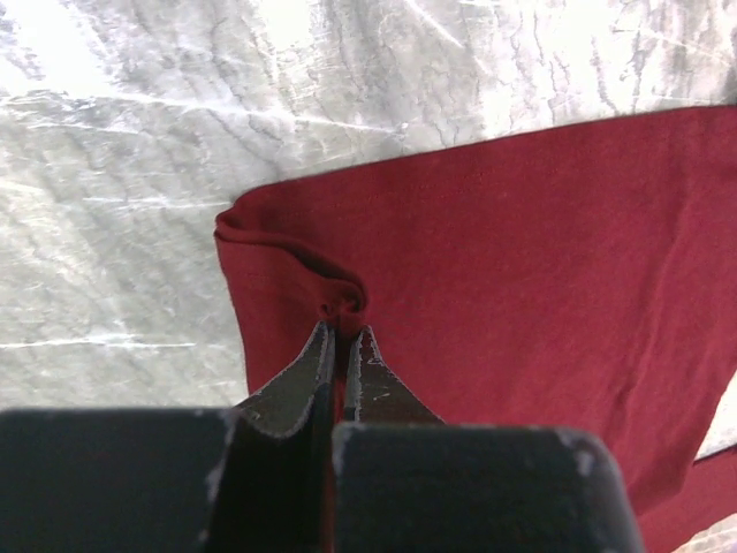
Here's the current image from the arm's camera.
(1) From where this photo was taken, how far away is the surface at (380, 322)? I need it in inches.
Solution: The camera is 9.0 in from the surface at (380, 322).
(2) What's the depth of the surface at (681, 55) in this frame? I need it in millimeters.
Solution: Looks like 199 mm.
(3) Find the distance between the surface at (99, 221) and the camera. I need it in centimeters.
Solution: Around 16.8 cm.
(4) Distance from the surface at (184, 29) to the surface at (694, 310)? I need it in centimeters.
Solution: Looks like 33.7 cm.
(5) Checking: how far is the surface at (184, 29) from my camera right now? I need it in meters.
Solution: Depth: 0.144 m.
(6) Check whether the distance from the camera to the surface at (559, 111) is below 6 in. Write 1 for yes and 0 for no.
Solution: 0
